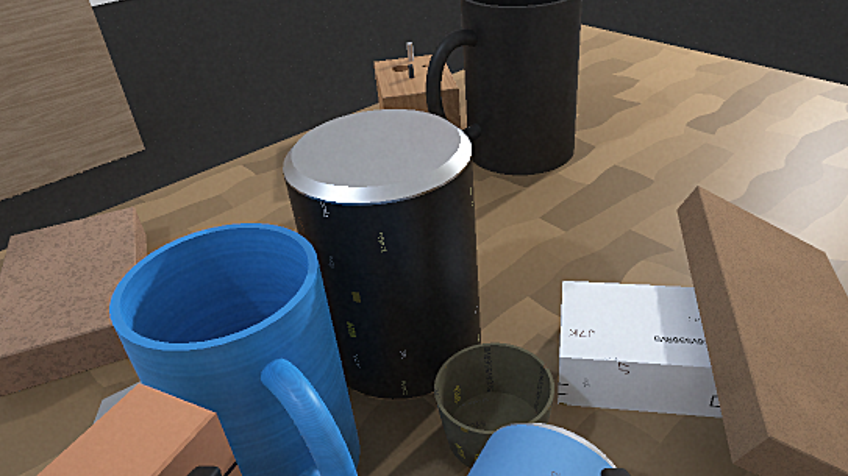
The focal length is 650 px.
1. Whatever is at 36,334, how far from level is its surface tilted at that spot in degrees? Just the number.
0
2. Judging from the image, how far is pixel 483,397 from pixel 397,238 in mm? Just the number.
92
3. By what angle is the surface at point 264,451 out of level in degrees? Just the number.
90
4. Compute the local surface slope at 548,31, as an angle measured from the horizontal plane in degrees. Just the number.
90
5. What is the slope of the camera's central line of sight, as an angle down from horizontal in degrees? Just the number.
35
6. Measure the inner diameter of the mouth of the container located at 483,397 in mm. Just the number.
44
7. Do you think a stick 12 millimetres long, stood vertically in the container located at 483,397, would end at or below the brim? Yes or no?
yes
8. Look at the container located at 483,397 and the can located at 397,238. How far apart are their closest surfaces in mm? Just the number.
6
